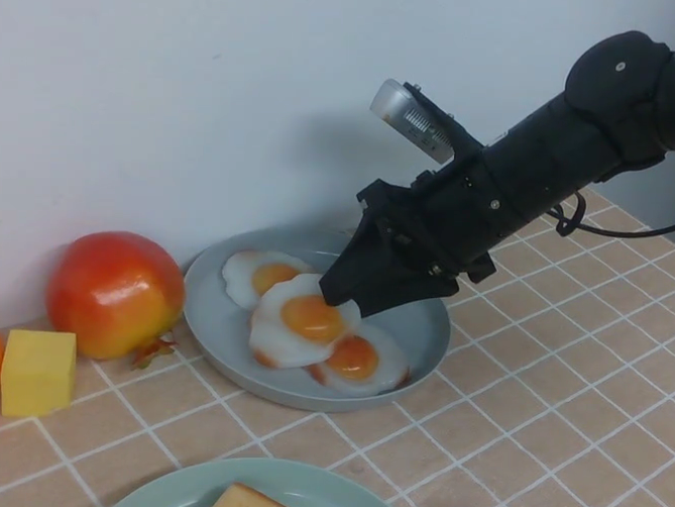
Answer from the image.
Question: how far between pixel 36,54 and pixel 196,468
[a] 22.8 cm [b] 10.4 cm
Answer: a

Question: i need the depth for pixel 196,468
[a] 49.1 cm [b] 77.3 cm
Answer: a

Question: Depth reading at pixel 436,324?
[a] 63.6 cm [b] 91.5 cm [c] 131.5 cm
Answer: a

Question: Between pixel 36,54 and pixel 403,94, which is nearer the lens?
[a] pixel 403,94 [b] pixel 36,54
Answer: b

